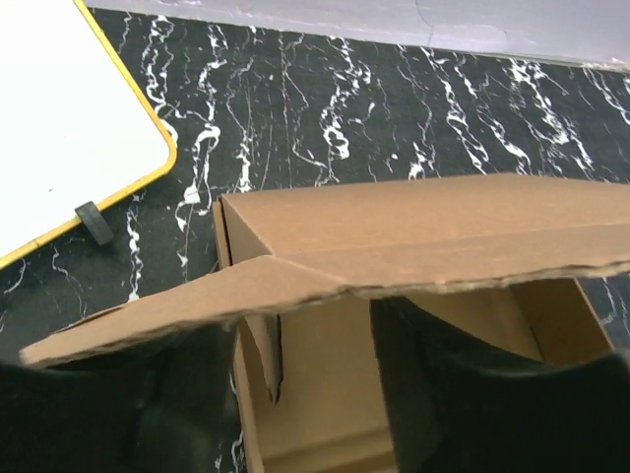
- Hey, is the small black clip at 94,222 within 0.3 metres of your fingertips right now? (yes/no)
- yes
